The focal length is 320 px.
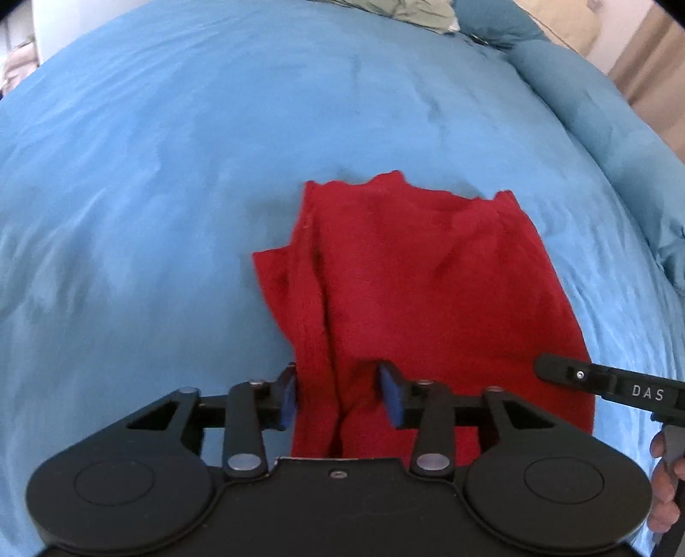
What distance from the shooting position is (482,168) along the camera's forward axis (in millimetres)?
325

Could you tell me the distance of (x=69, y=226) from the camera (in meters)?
0.157

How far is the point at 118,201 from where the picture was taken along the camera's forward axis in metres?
0.176

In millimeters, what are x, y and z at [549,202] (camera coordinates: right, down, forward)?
(280, -121, 342)

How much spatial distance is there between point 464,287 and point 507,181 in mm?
233

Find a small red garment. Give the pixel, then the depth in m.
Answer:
(419, 282), 0.179 m

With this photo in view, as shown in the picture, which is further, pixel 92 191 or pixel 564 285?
pixel 564 285

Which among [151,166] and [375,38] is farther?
[375,38]

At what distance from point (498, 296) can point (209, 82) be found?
1.183 ft

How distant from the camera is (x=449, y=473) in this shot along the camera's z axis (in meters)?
0.055

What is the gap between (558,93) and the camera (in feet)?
1.931

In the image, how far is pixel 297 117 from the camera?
27.4cm

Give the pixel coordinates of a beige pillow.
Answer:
(557, 21)

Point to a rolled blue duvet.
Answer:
(599, 111)

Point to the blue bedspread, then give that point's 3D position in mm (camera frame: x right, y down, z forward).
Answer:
(171,193), at (-116, -70, 190)

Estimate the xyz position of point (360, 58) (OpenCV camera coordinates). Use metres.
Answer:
(0.036, -0.387, 0.419)

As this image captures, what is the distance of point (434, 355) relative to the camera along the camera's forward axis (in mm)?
160

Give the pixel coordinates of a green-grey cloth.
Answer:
(406, 11)

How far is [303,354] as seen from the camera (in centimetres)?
14.5

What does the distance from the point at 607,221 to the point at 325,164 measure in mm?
487

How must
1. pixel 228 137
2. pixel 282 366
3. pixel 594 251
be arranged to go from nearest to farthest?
pixel 282 366
pixel 228 137
pixel 594 251

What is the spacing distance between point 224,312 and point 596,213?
0.552 metres
